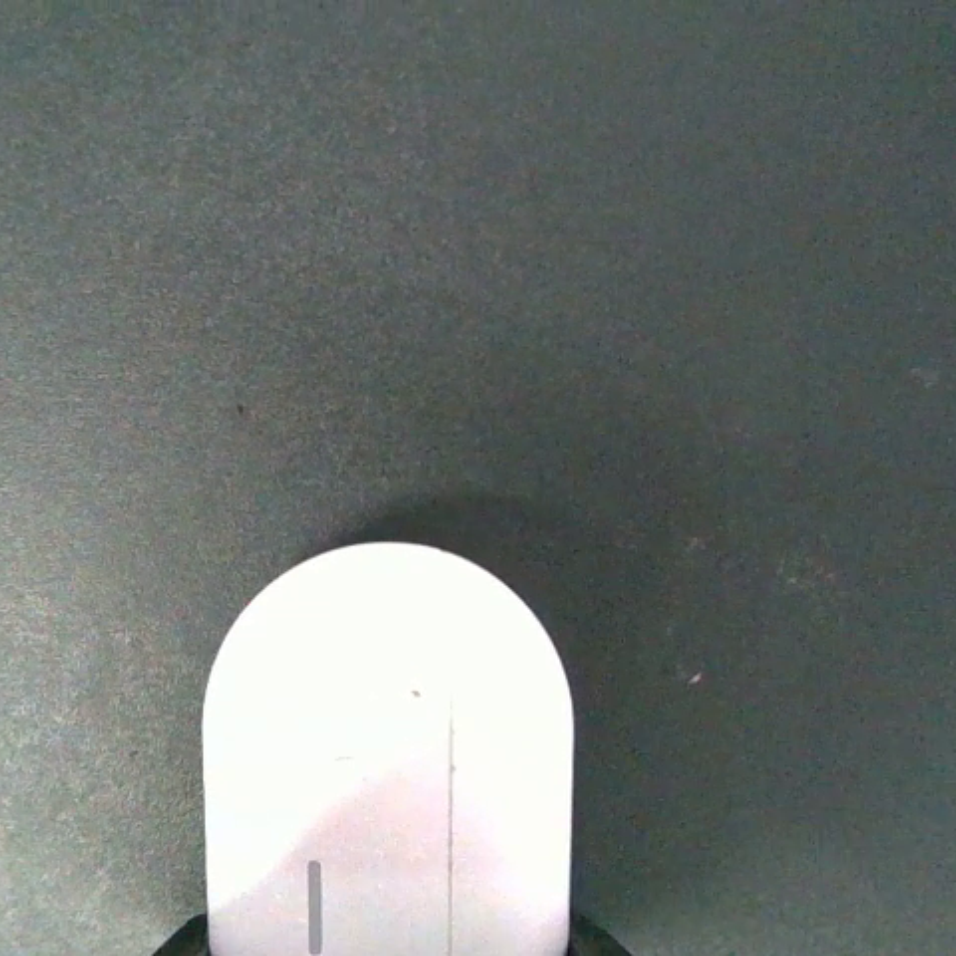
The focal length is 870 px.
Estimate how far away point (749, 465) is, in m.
0.103
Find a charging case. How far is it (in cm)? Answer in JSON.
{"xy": [387, 706], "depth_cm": 9.0}
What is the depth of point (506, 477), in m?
0.103
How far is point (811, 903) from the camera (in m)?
0.108
